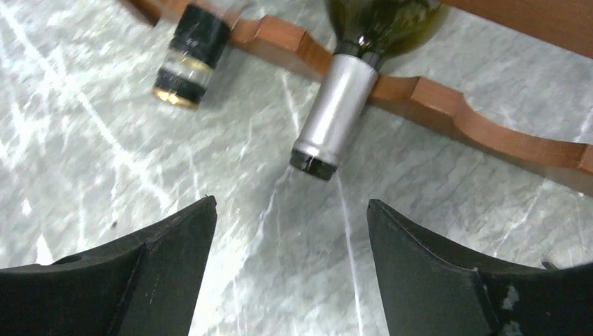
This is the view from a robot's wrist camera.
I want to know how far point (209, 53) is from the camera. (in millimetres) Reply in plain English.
The camera is separated from point (209, 53) by 180 millimetres.
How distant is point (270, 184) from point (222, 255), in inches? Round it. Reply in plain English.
Between point (222, 255) and point (270, 184), the distance is 2 inches.
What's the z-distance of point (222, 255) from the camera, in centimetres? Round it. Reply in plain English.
From the lens, point (222, 255) is about 20 centimetres away.
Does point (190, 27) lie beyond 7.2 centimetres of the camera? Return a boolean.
true
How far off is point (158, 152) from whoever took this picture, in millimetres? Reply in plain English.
In camera coordinates, point (158, 152) has a depth of 215 millimetres.
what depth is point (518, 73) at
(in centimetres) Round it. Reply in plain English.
The z-distance from the camera to point (518, 73) is 21 centimetres.
